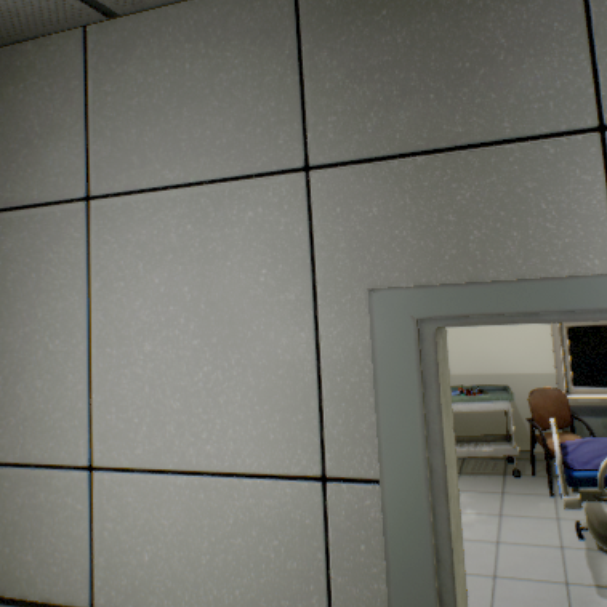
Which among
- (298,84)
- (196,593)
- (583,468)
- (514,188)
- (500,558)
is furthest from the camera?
(500,558)

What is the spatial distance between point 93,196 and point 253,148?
2.30 feet

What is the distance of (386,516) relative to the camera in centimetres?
161

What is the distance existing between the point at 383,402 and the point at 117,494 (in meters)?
1.07

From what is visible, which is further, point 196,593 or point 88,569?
point 88,569

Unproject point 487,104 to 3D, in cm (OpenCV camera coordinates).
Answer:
(56, -60, 143)

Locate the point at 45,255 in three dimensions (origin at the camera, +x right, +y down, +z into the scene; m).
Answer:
(-1.00, -0.21, 2.16)

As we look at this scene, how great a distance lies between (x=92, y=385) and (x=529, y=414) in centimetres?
539

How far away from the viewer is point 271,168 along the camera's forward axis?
174 cm

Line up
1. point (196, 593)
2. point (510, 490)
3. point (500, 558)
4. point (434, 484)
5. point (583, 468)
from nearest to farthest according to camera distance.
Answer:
point (434, 484) → point (196, 593) → point (583, 468) → point (500, 558) → point (510, 490)

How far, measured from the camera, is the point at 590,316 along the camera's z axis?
4.44 feet

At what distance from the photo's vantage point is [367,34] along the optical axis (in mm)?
1573

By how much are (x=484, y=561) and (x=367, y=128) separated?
382cm

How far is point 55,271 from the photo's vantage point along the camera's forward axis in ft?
7.04

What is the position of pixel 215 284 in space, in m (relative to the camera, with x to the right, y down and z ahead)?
(-0.30, -0.08, 1.85)

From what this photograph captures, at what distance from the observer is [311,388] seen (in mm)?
1726

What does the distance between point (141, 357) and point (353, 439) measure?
0.83m

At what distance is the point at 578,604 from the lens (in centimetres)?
351

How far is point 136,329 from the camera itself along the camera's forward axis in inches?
78.7

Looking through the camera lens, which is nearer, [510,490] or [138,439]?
[138,439]

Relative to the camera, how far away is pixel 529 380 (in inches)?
238

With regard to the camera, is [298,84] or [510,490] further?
[510,490]

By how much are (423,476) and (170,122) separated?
4.88 feet
